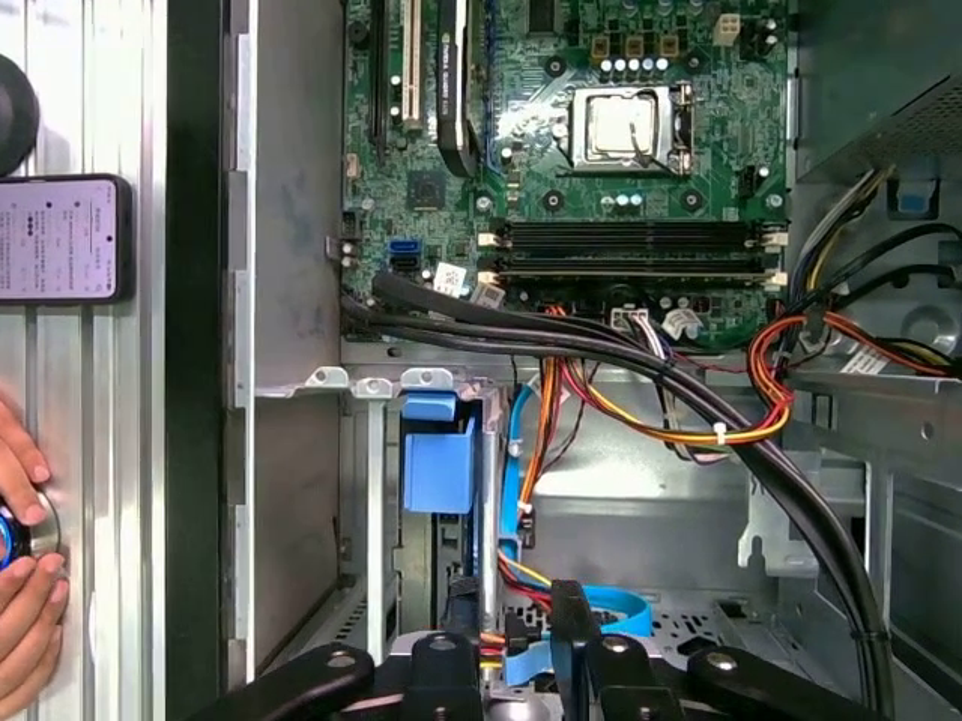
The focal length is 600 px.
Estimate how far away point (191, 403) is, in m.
0.188
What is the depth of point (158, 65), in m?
0.372
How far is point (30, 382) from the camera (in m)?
0.384
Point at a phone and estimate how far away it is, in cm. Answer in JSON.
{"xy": [60, 238], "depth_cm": 36.6}
